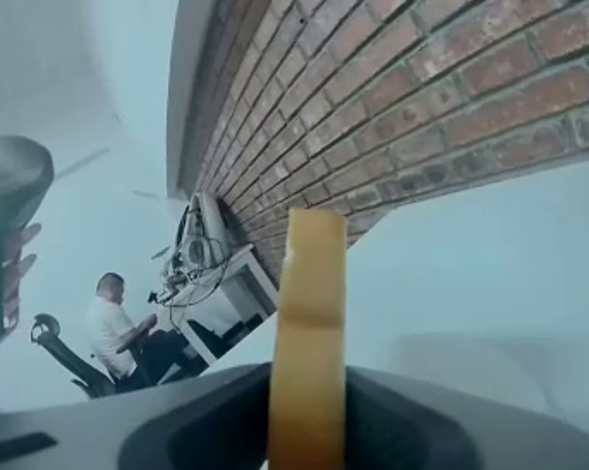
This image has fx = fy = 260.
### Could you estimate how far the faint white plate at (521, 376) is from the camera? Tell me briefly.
Approximately 114 mm.

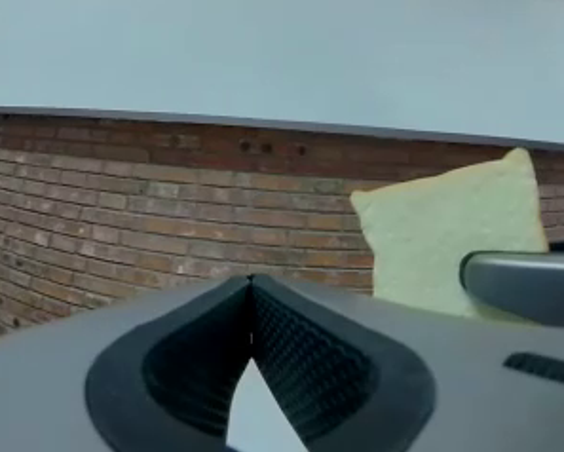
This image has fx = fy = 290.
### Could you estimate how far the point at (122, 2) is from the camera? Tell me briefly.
Approximately 713 mm.

